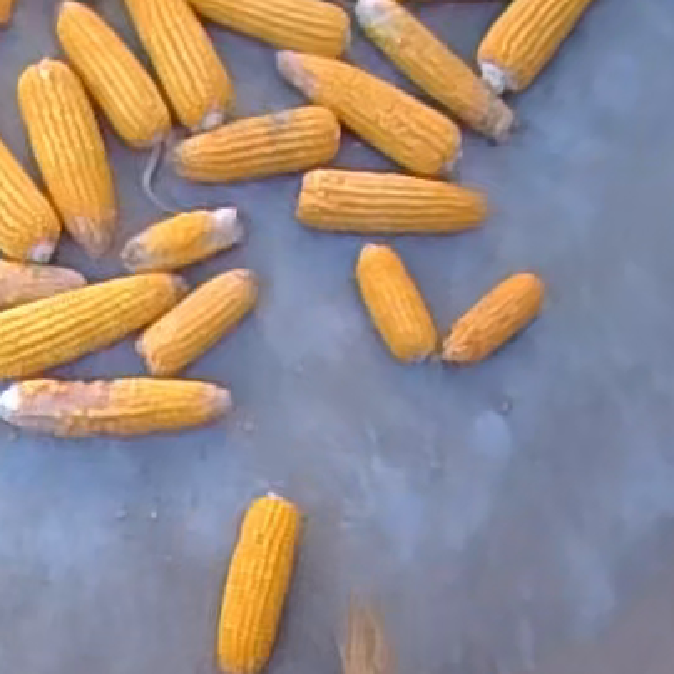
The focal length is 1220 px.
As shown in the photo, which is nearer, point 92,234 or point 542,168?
point 92,234

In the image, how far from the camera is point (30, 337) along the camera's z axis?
112.4cm

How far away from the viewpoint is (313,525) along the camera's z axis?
47.35 inches

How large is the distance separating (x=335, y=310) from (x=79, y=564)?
1.188 feet

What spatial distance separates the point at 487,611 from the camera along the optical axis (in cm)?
121.6

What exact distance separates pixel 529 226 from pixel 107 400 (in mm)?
499

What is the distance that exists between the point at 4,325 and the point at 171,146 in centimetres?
25.8

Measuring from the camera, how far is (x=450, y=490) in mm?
1243

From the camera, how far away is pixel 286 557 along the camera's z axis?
3.746 ft

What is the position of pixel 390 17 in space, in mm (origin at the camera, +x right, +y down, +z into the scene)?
(54, -329, 1299)

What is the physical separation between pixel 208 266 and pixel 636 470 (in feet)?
1.610

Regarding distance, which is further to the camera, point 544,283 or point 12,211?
point 544,283

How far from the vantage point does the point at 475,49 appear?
1331 millimetres

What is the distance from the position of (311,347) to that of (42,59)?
1.271 feet

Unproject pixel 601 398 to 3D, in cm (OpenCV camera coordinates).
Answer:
(27.6, 6.6, 129.5)

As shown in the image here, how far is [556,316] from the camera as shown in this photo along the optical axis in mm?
1304

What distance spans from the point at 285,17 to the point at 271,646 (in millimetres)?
639

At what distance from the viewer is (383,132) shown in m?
1.262

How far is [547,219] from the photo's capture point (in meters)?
1.343

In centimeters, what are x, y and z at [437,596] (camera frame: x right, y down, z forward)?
(10.0, 25.8, 120.8)
